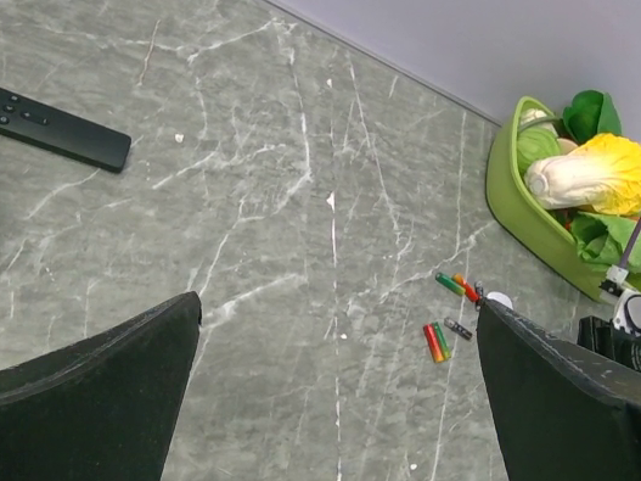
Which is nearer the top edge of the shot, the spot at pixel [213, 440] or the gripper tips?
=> The gripper tips.
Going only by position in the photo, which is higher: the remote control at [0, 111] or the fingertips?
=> The remote control at [0, 111].
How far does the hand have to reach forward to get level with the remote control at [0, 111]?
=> 0.239 m.
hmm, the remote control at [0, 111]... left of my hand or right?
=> Left.
